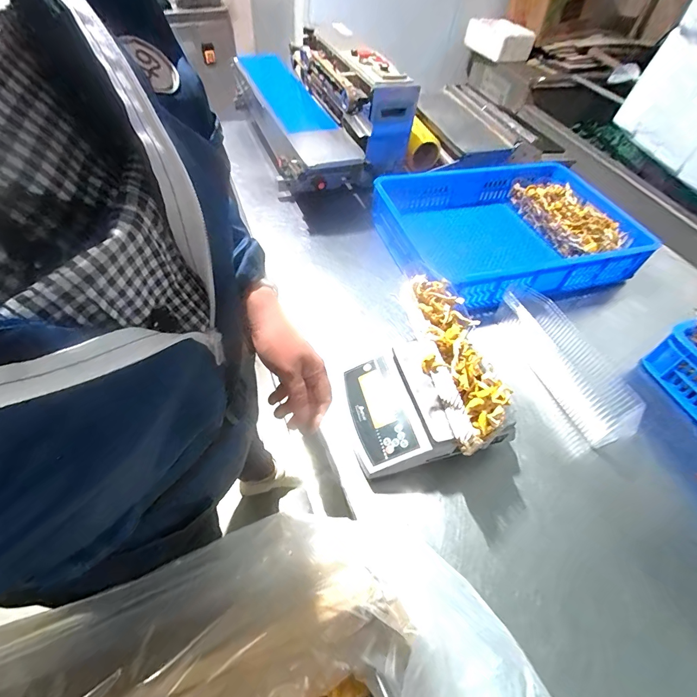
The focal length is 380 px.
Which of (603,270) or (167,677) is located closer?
(167,677)

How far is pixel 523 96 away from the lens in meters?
2.11

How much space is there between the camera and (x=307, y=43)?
1199 millimetres

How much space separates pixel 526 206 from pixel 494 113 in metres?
0.47

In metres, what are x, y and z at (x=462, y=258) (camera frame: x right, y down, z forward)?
(0.310, -0.245, 1.031)

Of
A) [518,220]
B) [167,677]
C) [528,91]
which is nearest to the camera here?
[167,677]

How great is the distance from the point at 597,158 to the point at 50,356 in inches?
85.83

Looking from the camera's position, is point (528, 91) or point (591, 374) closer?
point (591, 374)

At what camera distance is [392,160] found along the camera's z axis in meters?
1.09

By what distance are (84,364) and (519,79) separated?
2615 mm

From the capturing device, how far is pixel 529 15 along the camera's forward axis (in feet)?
6.59

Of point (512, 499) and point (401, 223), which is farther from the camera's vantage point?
point (401, 223)

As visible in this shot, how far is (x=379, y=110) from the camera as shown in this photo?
0.98 meters

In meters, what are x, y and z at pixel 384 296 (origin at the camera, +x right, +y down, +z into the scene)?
(0.080, -0.118, 0.855)

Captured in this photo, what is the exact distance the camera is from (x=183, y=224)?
0.591ft

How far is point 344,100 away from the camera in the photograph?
0.99 metres

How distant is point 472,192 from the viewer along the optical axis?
1162mm

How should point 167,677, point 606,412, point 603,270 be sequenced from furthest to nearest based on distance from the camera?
point 603,270
point 606,412
point 167,677

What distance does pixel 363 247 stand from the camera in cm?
97.4

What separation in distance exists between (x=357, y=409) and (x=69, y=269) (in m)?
0.50

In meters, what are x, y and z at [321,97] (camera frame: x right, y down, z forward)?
(-0.080, -0.743, 1.127)

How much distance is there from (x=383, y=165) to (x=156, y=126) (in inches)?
41.35

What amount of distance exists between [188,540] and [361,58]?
3.937 feet
